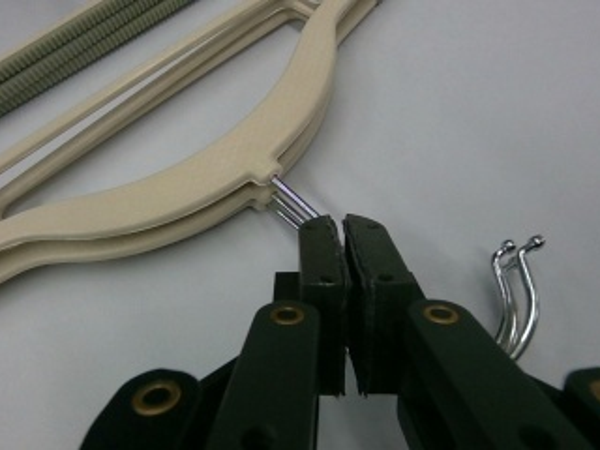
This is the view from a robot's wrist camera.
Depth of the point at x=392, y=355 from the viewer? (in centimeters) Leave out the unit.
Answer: 7.4
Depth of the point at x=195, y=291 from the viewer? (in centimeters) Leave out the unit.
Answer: 12.1
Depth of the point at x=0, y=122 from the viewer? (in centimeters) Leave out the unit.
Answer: 16.9
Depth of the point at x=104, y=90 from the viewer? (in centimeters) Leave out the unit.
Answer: 15.9
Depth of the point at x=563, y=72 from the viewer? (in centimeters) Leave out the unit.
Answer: 14.6
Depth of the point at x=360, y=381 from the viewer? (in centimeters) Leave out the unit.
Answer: 7.9
